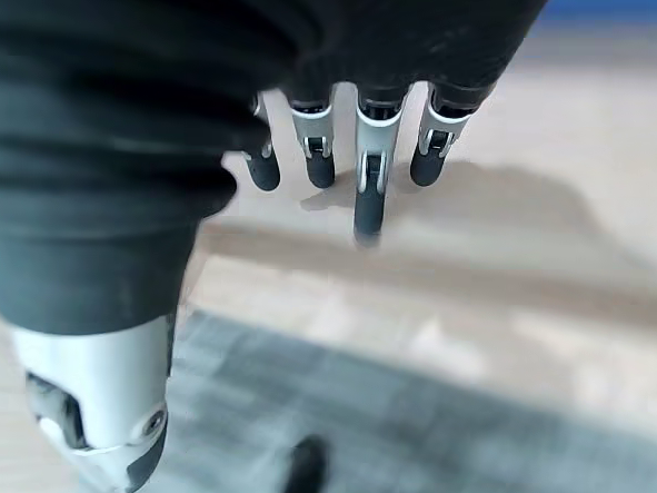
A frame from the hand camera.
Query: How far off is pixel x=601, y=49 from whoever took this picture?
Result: 15.9 centimeters.
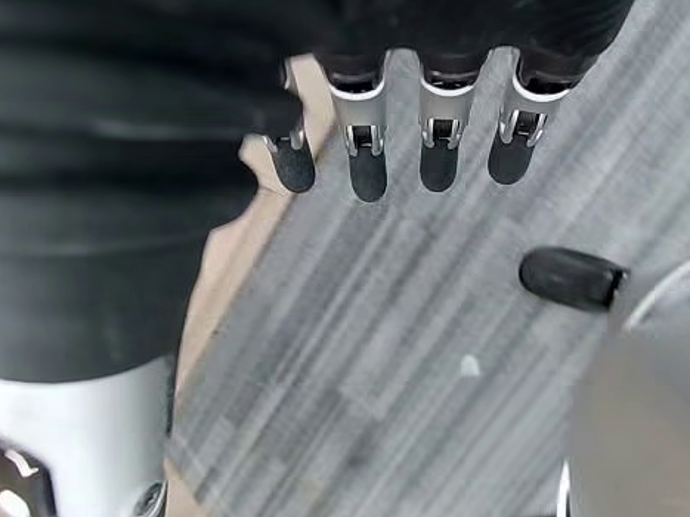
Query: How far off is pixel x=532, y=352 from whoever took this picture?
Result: 57.3 centimeters.
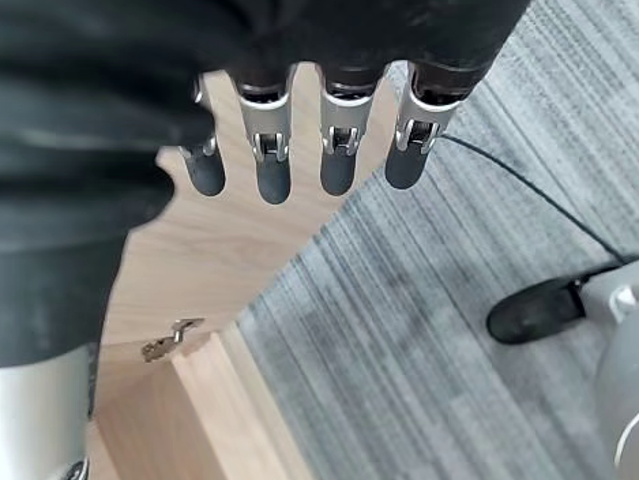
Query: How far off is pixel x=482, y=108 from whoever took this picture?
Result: 63.5 centimeters.
